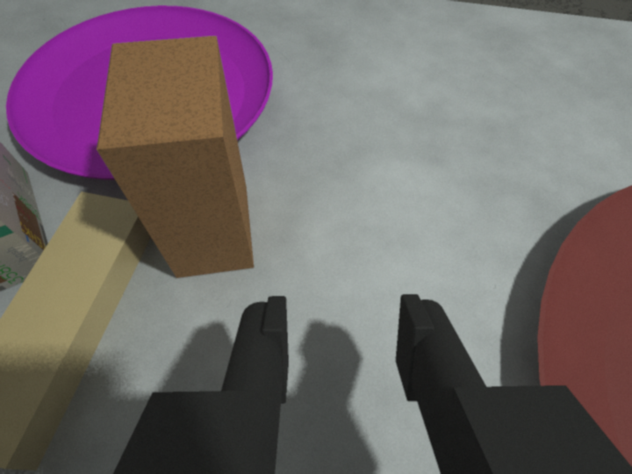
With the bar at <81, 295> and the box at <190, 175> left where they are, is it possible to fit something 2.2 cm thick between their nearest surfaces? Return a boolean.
false
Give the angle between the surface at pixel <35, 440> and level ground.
about 90 deg
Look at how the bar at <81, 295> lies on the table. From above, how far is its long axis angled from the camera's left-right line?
about 78 deg
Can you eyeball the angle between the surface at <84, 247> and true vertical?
about 90 deg
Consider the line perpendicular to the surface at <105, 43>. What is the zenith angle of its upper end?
about 22 deg
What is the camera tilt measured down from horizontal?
about 59 deg
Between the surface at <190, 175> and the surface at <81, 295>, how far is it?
about 8.1 cm
